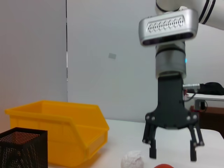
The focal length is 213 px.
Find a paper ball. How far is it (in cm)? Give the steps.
Pixel: (133, 161)
Edge pixels: (121, 159), (142, 159)
Apparent size = 142 - 121 = 21 px
Actual size ≈ 4.7 cm
Distance = focal length × actual size / apparent size = 213 × 4.7 / 21 = 47.7 cm
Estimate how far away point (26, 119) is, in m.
0.491
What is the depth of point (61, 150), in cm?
47.3
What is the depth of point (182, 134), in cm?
70.8
